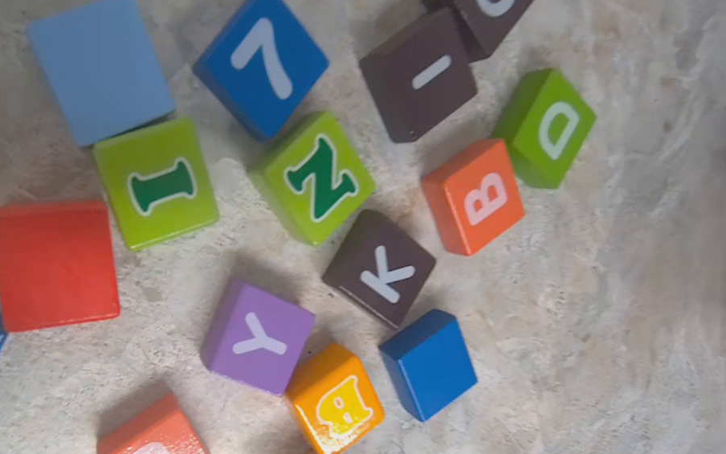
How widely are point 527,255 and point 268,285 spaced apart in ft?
0.375

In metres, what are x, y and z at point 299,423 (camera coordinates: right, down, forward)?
(-0.023, 0.066, 0.184)

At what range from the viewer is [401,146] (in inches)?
8.00

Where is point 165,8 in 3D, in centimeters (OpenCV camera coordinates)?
(-5.9, -5.9, 16.1)

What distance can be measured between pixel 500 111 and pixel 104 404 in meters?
0.175

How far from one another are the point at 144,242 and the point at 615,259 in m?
0.210

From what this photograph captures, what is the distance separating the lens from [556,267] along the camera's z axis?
0.808ft

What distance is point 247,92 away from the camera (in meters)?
0.160

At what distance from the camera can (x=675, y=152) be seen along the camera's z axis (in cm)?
27.0

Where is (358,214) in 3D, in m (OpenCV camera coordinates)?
(-0.003, -0.003, 0.198)

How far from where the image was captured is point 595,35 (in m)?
0.238

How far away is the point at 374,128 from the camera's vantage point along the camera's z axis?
0.648ft

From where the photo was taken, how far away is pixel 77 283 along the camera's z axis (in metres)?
0.130

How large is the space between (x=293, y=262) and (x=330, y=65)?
0.062 metres

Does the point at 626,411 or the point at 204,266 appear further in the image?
the point at 626,411

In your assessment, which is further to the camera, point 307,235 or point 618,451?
point 618,451

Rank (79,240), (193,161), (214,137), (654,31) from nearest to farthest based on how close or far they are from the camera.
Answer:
(79,240)
(193,161)
(214,137)
(654,31)

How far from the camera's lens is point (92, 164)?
0.508ft

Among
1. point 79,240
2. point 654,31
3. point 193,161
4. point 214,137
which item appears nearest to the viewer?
point 79,240

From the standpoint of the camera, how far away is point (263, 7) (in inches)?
6.29

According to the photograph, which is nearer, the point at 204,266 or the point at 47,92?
the point at 47,92

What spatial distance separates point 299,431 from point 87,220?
0.110m

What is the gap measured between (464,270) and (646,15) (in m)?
0.122
